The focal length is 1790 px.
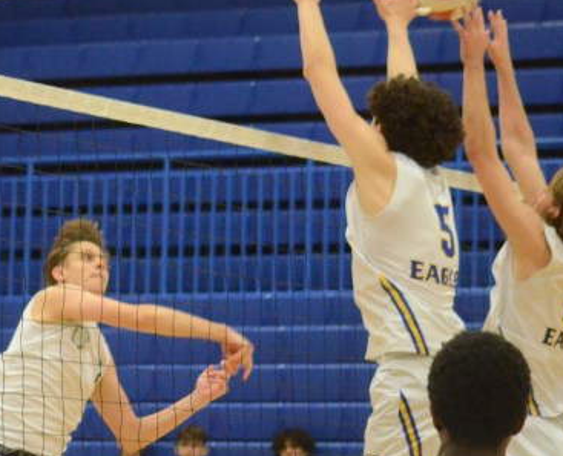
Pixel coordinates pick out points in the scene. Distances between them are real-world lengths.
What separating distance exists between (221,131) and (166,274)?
22.2 ft

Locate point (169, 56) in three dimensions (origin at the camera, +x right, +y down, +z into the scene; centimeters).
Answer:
(-105, -162, 1681)

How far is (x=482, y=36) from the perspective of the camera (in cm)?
673

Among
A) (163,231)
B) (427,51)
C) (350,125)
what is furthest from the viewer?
(427,51)

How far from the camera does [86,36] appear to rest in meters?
18.0

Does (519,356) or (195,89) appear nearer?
(519,356)

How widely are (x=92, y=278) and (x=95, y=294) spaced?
3.8 inches

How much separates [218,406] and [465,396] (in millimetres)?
9169

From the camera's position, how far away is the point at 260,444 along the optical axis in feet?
42.0

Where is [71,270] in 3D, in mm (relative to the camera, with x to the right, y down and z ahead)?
(-838, 171, 7103)

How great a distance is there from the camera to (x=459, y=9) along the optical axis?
7541mm

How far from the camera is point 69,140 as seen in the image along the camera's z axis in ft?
54.1

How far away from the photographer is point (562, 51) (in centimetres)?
1598

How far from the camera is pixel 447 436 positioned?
13.9 ft

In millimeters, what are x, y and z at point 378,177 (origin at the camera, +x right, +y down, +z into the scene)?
(343, -180, 6365)

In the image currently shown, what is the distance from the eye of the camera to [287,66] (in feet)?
54.2

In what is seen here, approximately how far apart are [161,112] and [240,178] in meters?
6.47

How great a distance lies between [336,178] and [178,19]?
421cm

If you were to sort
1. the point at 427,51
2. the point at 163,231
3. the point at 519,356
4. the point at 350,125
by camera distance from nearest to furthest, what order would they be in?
the point at 519,356
the point at 350,125
the point at 163,231
the point at 427,51

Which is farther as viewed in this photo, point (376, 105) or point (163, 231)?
point (163, 231)

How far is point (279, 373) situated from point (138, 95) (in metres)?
4.43

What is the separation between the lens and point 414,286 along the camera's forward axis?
21.5 feet
